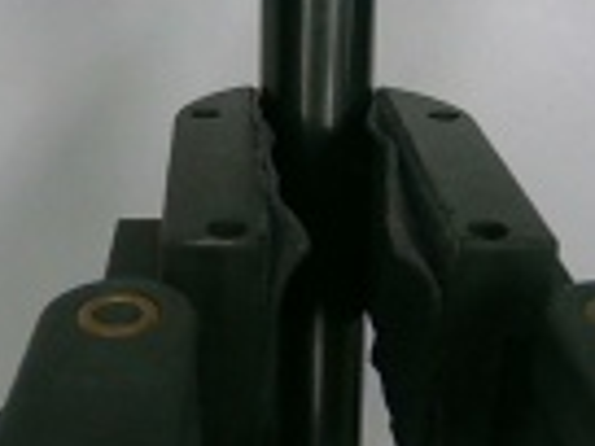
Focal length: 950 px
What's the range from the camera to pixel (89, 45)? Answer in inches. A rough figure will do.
Relative to the camera, pixel (89, 45) sits at a depth of 6 inches.

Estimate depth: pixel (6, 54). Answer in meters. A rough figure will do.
In this image, the depth of pixel (6, 54) is roughly 0.14 meters.

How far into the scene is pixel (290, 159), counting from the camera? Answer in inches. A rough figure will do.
The z-distance from the camera to pixel (290, 159) is 4 inches.

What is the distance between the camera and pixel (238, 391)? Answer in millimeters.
From the viewpoint of this photo, pixel (238, 391) is 77 millimeters away.

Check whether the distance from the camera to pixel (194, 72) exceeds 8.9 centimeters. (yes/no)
yes

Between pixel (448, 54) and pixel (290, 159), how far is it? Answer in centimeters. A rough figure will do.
The 3D distance between pixel (290, 159) and pixel (448, 54) comes to 7 centimeters.

